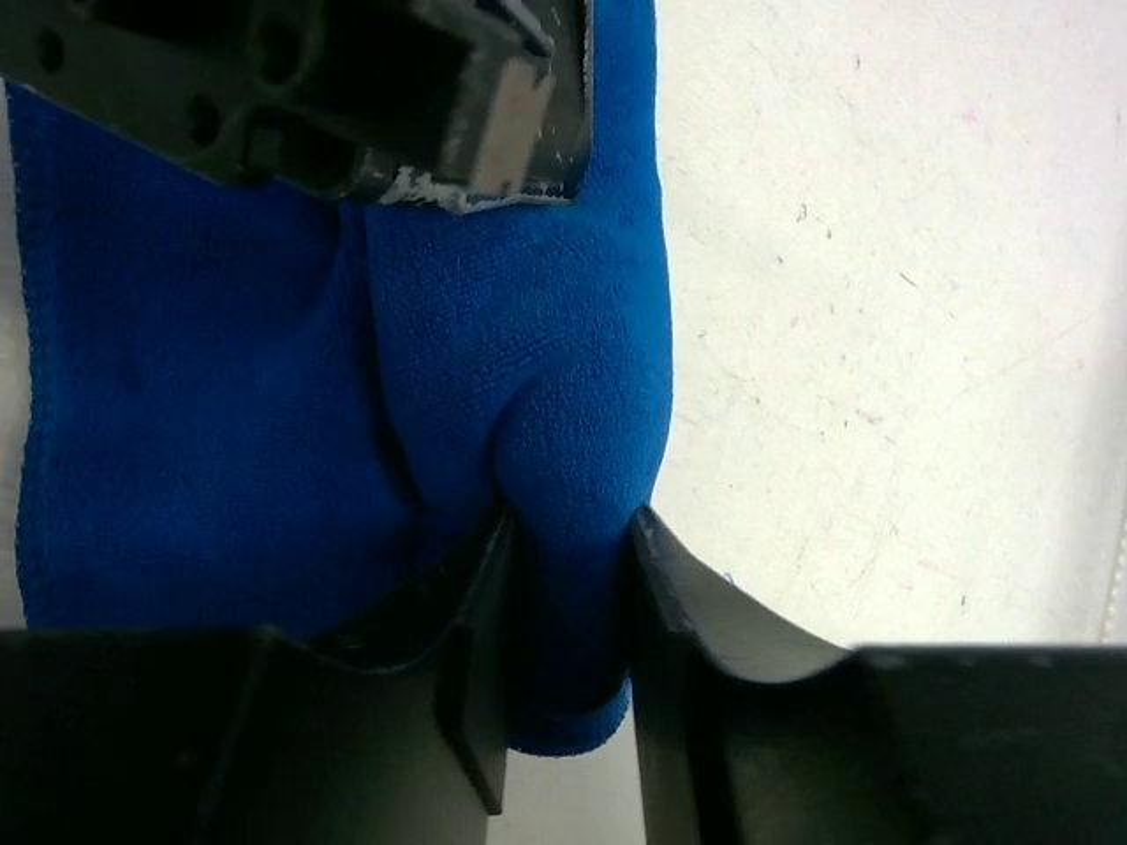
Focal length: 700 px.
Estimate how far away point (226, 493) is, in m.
0.144
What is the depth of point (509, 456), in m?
0.130
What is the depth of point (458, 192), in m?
0.082
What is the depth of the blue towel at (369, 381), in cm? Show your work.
Real span ≈ 12.1 cm
Opposite edges: (34, 388), (670, 375)
Apparent span = √((670 - 34)² + (388 - 375)²) = 636 px
Distance = focal length × real span / apparent span = 700 × 12.1 / 636 = 13.3 cm
